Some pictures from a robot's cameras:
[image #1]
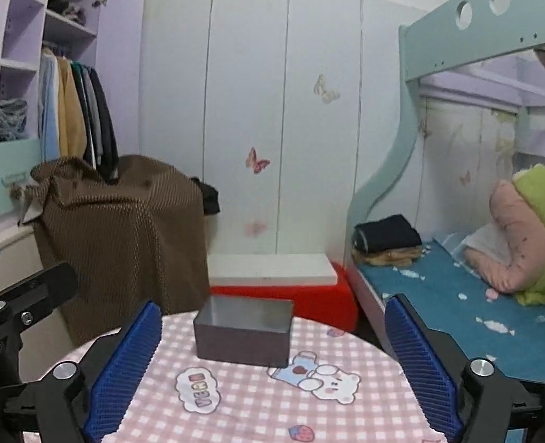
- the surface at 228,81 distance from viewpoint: 1.57 metres
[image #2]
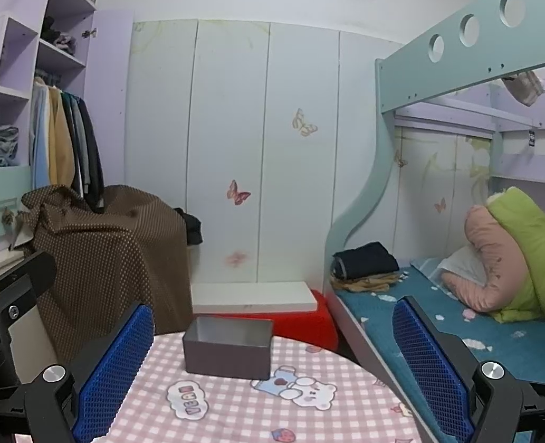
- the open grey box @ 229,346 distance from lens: 0.49 metres
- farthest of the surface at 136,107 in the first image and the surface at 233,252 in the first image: the surface at 233,252 in the first image
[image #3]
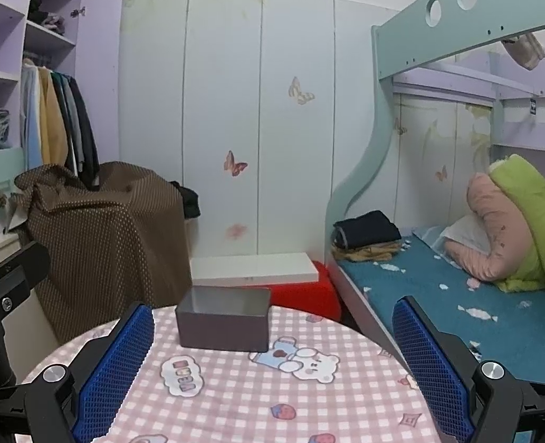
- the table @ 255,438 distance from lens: 0.31 metres
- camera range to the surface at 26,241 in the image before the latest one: 0.91 metres
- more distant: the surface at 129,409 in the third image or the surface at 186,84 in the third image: the surface at 186,84 in the third image
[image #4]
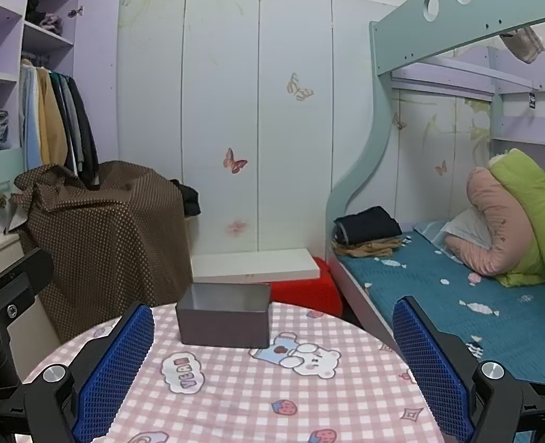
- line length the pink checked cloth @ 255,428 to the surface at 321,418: 0.08 metres
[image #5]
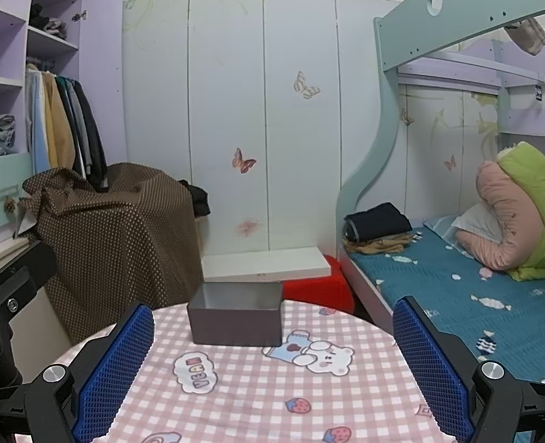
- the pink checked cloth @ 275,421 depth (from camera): 0.33 metres
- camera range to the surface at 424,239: 1.70 metres
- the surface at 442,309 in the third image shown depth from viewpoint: 1.09 metres
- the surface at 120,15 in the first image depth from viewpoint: 1.35 metres
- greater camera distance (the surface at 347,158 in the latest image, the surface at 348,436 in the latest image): the surface at 347,158 in the latest image
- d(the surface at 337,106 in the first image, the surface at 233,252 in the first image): 0.98 metres
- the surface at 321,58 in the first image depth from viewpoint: 1.56 metres
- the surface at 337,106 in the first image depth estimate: 1.63 metres
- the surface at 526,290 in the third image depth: 1.13 metres
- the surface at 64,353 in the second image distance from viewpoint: 1.02 metres
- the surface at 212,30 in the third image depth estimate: 1.52 metres
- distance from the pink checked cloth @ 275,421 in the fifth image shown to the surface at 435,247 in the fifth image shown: 1.53 metres
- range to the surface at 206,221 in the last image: 1.77 metres
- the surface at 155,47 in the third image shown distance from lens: 1.50 metres
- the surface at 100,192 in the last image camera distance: 1.47 metres
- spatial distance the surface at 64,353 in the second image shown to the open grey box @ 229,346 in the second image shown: 0.98 metres
